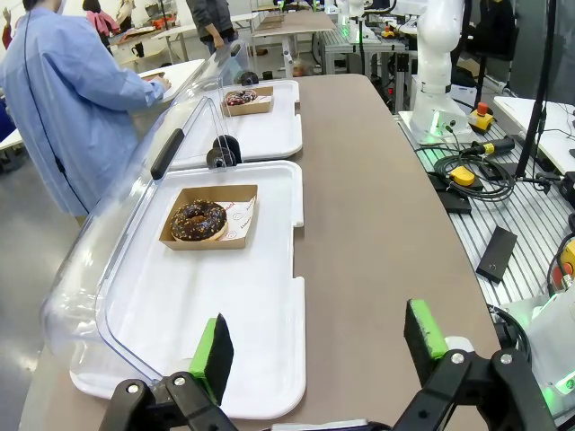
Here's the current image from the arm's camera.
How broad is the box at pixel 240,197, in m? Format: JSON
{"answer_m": 0.145}
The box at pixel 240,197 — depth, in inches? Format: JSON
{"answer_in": 22.3}
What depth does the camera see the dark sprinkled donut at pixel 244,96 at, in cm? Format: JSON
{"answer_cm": 86.5}
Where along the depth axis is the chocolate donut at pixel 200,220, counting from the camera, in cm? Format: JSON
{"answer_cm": 50.7}
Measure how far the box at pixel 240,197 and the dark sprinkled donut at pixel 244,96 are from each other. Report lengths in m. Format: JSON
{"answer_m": 0.429}
